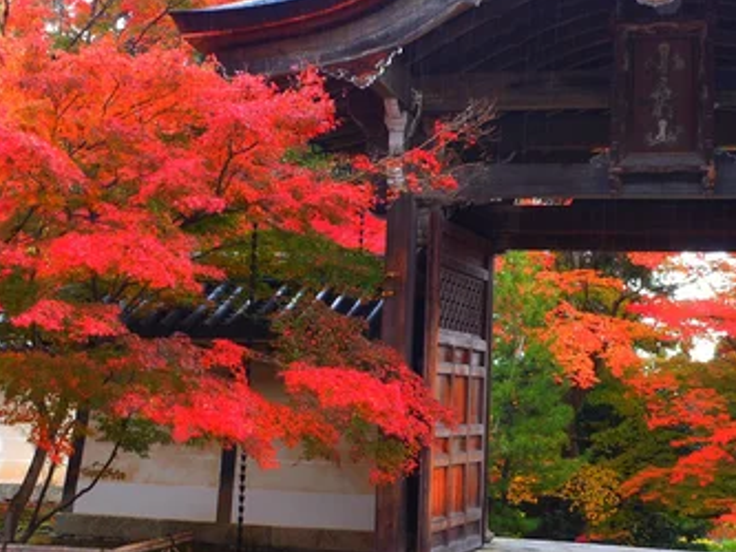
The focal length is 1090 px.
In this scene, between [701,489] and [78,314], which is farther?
[701,489]

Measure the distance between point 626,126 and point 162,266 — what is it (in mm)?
3492

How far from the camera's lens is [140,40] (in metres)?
10.5

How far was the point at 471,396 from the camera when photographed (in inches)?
386

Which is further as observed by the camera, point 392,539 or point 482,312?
point 482,312

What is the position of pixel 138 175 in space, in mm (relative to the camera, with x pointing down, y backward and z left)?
(-647, -7053, 1478)

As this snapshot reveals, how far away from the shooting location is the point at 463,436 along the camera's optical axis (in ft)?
31.2

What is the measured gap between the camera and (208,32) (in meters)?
8.06

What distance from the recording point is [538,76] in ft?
26.9

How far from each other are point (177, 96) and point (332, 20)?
1.31 metres

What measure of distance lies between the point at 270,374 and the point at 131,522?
2008 millimetres

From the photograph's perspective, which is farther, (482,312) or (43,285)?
(482,312)

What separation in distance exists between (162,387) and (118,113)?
6.35 ft

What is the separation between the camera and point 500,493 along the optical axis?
14740 mm

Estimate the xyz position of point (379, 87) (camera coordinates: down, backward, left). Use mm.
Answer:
(-1407, -8122, -84)

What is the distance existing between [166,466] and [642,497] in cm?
687

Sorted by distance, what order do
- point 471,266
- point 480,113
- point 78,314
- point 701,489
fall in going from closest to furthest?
point 78,314 → point 480,113 → point 471,266 → point 701,489

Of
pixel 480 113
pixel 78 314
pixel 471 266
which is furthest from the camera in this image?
pixel 471 266

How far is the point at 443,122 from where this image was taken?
325 inches

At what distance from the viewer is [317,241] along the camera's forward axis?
27.8ft

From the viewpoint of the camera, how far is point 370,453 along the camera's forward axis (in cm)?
797

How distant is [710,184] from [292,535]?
5072 mm

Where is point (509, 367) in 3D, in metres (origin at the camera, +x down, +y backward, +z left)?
(1.19, -14.06, -1.83)
